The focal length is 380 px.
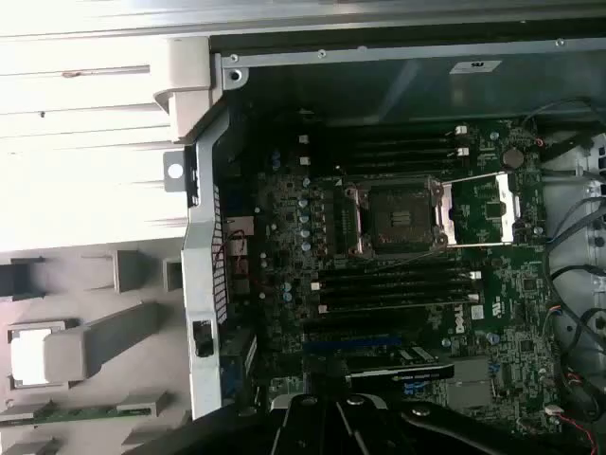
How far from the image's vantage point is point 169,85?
20.8cm

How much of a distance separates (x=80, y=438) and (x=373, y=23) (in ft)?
1.65

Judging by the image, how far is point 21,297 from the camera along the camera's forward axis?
33.2 cm

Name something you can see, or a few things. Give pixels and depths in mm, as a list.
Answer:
- tray [105, 342]: 255 mm
- cpu [27, 358]: 343 mm
- case wall [204, 285]: 204 mm
- socket [398, 218]: 357 mm

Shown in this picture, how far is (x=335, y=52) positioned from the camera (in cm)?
21.2

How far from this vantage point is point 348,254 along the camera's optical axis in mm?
357

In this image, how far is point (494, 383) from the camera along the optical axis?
356mm

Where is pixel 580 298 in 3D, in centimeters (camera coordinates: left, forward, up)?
(-28.2, 37.5, -6.7)

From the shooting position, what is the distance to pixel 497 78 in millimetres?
273

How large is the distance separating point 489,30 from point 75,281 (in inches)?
15.64

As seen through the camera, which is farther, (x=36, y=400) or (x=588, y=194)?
(x=588, y=194)

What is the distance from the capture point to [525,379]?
358mm

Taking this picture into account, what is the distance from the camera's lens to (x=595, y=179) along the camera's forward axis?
0.37 m

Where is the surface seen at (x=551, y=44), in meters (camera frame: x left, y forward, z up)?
(-0.145, 0.216, 0.110)

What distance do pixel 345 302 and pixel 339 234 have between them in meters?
0.06

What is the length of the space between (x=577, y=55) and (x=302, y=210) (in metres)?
0.23

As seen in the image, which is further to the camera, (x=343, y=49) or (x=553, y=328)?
(x=553, y=328)

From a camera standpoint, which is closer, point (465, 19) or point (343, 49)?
point (343, 49)
